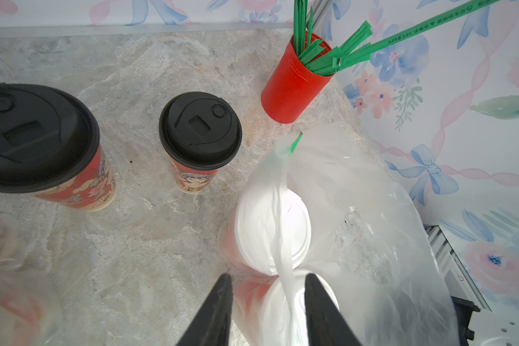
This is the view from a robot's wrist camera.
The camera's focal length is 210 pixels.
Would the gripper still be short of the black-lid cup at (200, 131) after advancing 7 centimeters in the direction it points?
Yes.

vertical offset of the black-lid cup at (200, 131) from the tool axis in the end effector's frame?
Looking through the wrist camera, the vertical separation between the gripper's forward line and the black-lid cup at (200, 131) is 1.6 centimeters up.

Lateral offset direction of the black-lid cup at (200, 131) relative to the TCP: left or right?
Relative to the end effector, the black-lid cup at (200, 131) falls on the left.

